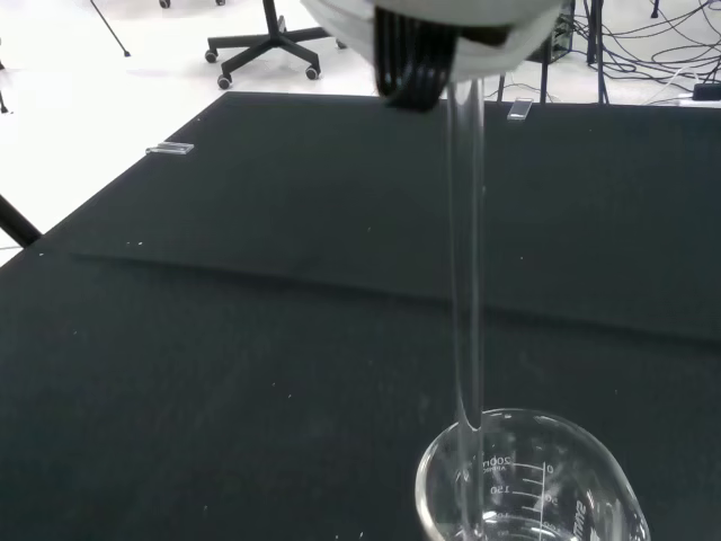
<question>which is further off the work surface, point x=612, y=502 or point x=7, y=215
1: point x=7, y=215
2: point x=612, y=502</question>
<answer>2</answer>
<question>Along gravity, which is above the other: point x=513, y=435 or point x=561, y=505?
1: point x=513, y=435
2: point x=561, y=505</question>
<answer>1</answer>
